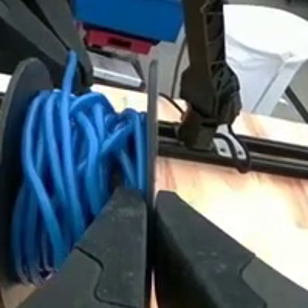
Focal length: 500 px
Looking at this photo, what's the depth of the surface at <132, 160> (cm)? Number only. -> 11.2
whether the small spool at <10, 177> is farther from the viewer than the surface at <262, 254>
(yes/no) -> No
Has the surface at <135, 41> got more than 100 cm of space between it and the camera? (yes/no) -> Yes
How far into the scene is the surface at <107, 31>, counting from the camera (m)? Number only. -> 2.200
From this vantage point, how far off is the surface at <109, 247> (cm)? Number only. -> 7.6
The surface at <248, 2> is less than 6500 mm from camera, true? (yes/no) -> Yes
